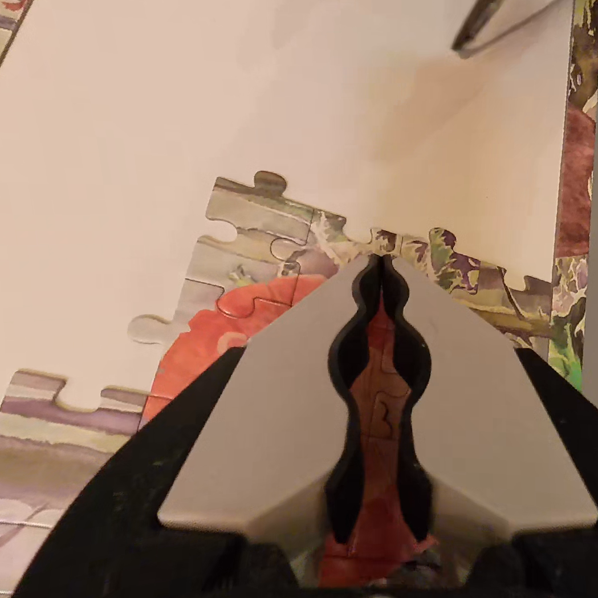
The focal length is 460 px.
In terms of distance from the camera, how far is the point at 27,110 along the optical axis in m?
0.15

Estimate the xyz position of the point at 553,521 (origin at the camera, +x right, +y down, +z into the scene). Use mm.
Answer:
(36, 31, 58)

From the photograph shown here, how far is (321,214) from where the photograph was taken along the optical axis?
0.15 meters

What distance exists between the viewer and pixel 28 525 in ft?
0.41

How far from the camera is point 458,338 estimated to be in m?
0.10

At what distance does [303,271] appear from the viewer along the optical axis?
149 millimetres

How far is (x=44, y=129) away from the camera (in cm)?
14.8

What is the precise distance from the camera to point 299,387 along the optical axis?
88 mm

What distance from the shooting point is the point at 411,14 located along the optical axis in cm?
18.0

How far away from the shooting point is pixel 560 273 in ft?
0.53
